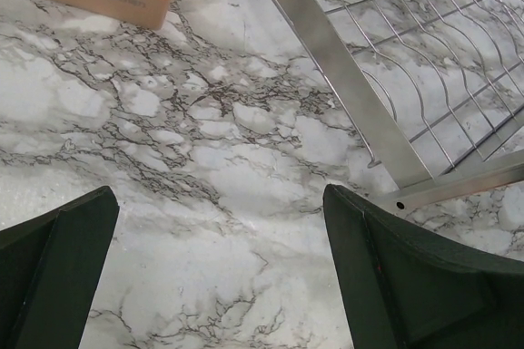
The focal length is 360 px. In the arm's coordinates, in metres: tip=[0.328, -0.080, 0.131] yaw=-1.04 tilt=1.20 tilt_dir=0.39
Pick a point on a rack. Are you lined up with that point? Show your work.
Rack: pixel (421, 63)
Going straight down, the gripper lands at: (166, 221)
Offset right in the picture ≈ 0.274 m
Offset up in the picture ≈ 0.182 m
Picture right, in the arm's axes = (cos(yaw), sin(yaw)) = (cos(-1.04), sin(-1.04)) = (0.506, -0.862)
Picture up, in the arm's axes = (-sin(yaw), cos(yaw)) = (0.862, 0.506)
Move = offset right * picture right + offset up * picture up = 0.274 * (0.506, -0.862) + 0.182 * (0.862, 0.506) = (0.296, -0.144) m
Goal = tip + move = (0.328, -0.080) + (0.296, -0.144) = (0.624, -0.224) m
Length of the move = sqrt(0.296^2 + (-0.144)^2) = 0.329 m
Lined up (within 0.02 m)? 0.329 >= 0.02, so no
